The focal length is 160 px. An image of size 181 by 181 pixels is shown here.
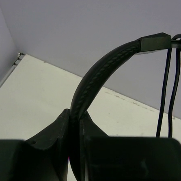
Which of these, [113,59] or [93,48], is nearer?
[113,59]

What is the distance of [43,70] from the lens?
638 millimetres

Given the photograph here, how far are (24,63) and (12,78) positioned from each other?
8.1cm

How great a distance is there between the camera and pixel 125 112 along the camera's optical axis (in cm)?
60.3

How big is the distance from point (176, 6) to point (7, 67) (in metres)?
0.601

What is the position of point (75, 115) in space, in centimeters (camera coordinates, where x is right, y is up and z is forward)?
(-1.1, -1.8, 11.7)

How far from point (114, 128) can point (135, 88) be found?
0.531 feet

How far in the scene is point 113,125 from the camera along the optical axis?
575mm

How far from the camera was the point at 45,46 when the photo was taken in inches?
22.56

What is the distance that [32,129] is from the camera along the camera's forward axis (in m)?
0.527

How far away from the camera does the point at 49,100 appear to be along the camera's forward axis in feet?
1.912

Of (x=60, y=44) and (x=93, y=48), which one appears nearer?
(x=93, y=48)

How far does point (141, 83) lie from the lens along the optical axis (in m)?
0.542

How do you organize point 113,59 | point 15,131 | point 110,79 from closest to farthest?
point 113,59, point 15,131, point 110,79

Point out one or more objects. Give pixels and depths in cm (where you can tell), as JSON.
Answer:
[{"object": "thin black cable", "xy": [174, 89]}, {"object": "padded headband", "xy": [100, 73], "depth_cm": 11.3}]

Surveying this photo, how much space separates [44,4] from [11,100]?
0.345m

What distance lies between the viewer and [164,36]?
0.384ft

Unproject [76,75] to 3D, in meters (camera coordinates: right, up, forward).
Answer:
(-0.059, 0.060, 0.647)
